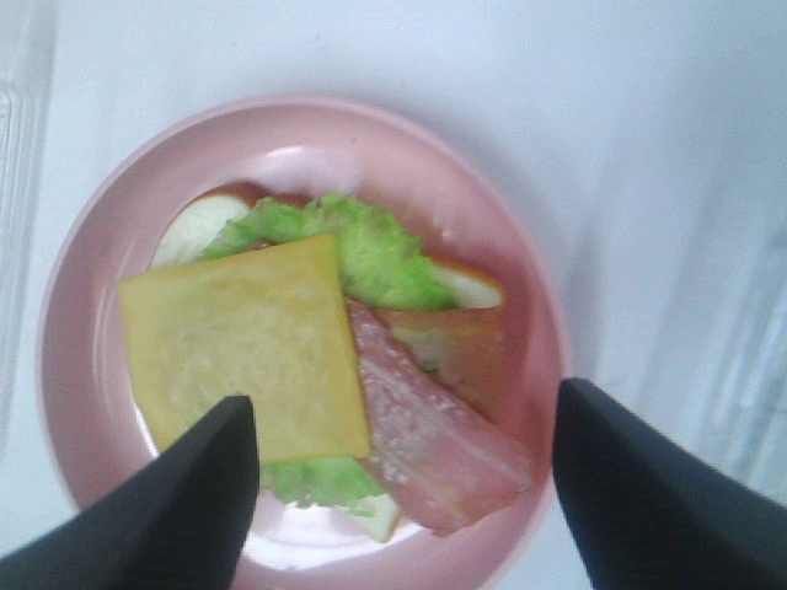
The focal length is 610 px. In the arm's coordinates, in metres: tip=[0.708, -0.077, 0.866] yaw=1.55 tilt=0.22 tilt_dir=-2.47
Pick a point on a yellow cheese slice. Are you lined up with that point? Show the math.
Yellow cheese slice: pixel (252, 325)
Where the gripper would land: (427, 307)
Gap right in the image ≈ -0.064 m
Gap up in the image ≈ -0.008 m
Image right, in the arm's axes = (cos(yaw), sin(yaw)) = (cos(1.55), sin(1.55)) = (0.021, 1.000)
Image up, in the arm's axes = (-sin(yaw), cos(yaw)) = (-1.000, 0.021)
Move = gap right × image right + gap up × image up = -0.064 × (0.021, 1.000) + (-0.008) × (-1.000, 0.021) = (0.007, -0.064) m
New position = tip + move = (0.708, -0.077) + (0.007, -0.064) = (0.715, -0.141) m
Distance to move = √(0.007² + (-0.064)²) = 0.064 m
Lined up (within 0.02 m)? 0.064 ≥ 0.02, so no
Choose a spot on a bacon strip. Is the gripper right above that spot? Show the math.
Bacon strip: pixel (451, 470)
Where the gripper would land: (427, 307)
Gap right in the image ≈ 0.010 m
Gap up in the image ≈ -0.058 m
Image right, in the arm's axes = (cos(yaw), sin(yaw)) = (cos(1.55), sin(1.55)) = (0.021, 1.000)
Image up, in the arm's axes = (-sin(yaw), cos(yaw)) = (-1.000, 0.021)
Move = gap right × image right + gap up × image up = 0.010 × (0.021, 1.000) + (-0.058) × (-1.000, 0.021) = (0.058, 0.009) m
New position = tip + move = (0.708, -0.077) + (0.058, 0.009) = (0.766, -0.068) m
Distance to move = √(0.058² + 0.009²) = 0.059 m
Lined up (within 0.02 m)? 0.059 ≥ 0.02, so no
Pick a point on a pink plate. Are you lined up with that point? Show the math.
Pink plate: pixel (296, 144)
Where the gripper would land: (427, 307)
Gap right in the image ≈ -0.055 m
Gap up in the image ≈ 0.057 m
Image right, in the arm's axes = (cos(yaw), sin(yaw)) = (cos(1.55), sin(1.55)) = (0.021, 1.000)
Image up, in the arm's axes = (-sin(yaw), cos(yaw)) = (-1.000, 0.021)
Move = gap right × image right + gap up × image up = -0.055 × (0.021, 1.000) + 0.057 × (-1.000, 0.021) = (-0.058, -0.054) m
New position = tip + move = (0.708, -0.077) + (-0.058, -0.054) = (0.650, -0.131) m
Distance to move = √((-0.058)² + (-0.054)²) = 0.079 m
Lined up (within 0.02 m)? 0.079 ≥ 0.02, so no
